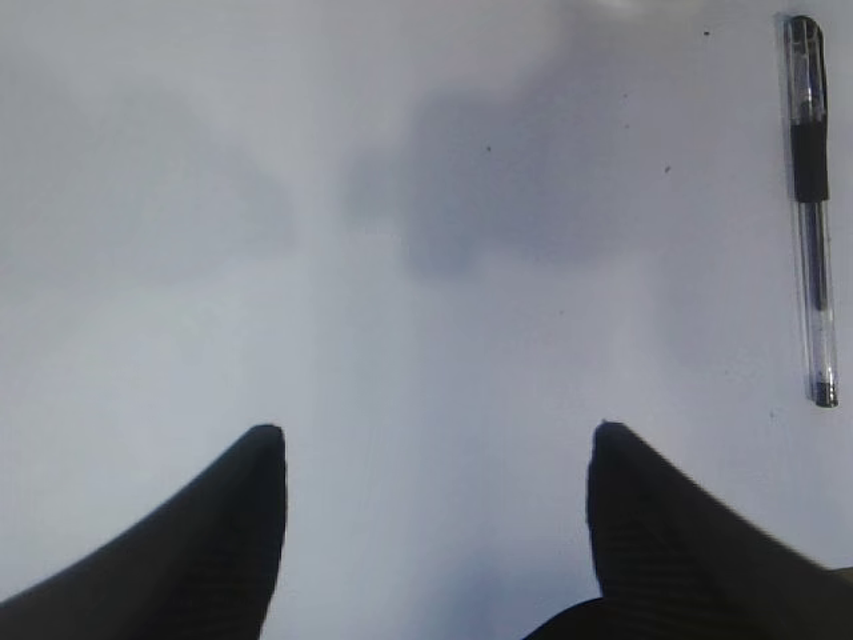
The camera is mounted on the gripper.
### Do the fingers need to come up or go down in the wrist cam's view to aim at the pen @ (804, 39)?
Up

### How far laterally do the gripper fingers have to travel to be aligned with the pen @ (804, 39)?
Right by 13.8 cm

### How far in front of the end effector tip, along its axis, is the pen @ (804, 39)?
16.6 cm

